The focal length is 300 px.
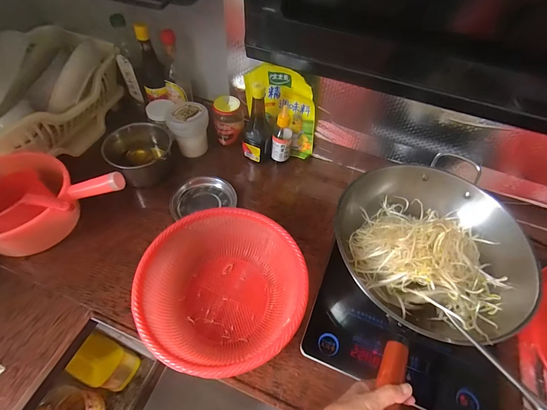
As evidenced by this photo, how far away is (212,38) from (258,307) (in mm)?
611

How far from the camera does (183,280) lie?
578mm

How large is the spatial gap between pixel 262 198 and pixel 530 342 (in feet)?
2.02

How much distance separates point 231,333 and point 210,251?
0.551ft

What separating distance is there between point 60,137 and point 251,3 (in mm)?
561

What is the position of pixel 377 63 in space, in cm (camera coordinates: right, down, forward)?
(30.0, -40.8, 85.3)

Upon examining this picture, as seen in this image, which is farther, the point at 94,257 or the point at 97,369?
the point at 97,369

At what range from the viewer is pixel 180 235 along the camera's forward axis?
0.57 m

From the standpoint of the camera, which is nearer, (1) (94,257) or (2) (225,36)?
(1) (94,257)

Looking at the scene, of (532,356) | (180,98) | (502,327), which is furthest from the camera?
(180,98)

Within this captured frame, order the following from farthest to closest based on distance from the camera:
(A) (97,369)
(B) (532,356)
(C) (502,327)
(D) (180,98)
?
(A) (97,369) → (D) (180,98) → (B) (532,356) → (C) (502,327)

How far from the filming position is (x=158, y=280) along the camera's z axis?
531mm

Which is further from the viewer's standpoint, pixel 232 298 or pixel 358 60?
pixel 358 60

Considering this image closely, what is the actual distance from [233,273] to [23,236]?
0.39m

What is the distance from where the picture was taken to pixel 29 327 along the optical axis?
530 millimetres

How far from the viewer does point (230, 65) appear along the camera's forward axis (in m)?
0.74

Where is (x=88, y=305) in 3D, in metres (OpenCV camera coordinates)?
(-0.348, 0.189, 0.557)

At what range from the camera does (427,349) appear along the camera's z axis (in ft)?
1.63

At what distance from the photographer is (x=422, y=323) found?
512mm

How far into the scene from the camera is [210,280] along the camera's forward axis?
23.63 inches

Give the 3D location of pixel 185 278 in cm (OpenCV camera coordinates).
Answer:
(-17.3, 14.4, 58.4)

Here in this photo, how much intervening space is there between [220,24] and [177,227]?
0.46 meters

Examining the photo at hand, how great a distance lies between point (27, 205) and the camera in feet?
1.97
